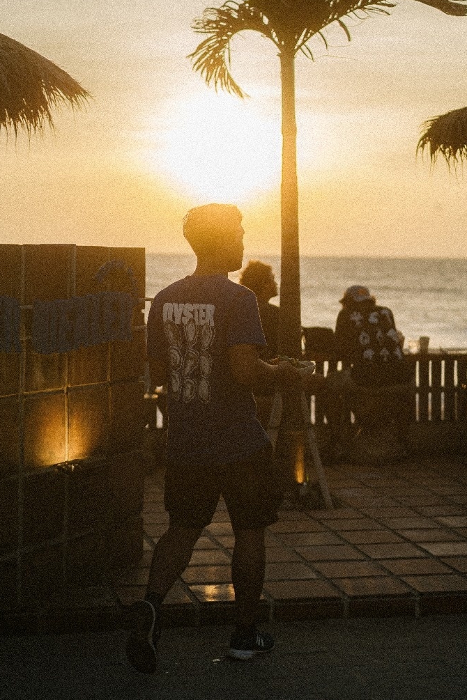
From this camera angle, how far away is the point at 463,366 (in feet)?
32.7

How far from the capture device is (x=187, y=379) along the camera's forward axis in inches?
172

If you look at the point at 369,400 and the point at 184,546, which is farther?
the point at 369,400

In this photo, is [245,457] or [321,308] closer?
[245,457]

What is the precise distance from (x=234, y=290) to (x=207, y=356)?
0.31m

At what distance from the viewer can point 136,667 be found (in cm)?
423

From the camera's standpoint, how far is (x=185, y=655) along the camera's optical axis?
4622 millimetres

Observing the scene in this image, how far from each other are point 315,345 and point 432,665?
203 inches

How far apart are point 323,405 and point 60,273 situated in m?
4.74

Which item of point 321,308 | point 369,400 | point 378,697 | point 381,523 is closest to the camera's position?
point 378,697

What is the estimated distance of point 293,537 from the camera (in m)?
6.47

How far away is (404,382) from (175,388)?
17.1ft

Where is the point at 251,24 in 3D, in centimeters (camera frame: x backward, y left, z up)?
(-750, -13, 246)

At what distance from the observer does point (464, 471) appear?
8.82 metres

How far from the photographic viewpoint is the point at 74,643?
188 inches

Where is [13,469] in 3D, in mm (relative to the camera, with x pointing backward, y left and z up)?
(-4970, 1090, -594)

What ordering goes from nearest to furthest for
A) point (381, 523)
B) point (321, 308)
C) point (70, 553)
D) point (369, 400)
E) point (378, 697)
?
1. point (378, 697)
2. point (70, 553)
3. point (381, 523)
4. point (369, 400)
5. point (321, 308)

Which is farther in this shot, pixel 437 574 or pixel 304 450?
pixel 304 450

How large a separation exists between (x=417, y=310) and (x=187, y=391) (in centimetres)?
6604

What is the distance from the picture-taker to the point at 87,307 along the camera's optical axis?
208 inches

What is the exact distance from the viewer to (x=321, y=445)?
939cm

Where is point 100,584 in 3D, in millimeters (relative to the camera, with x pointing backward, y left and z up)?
(-5440, 723, -1272)

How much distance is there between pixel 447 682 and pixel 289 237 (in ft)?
13.7
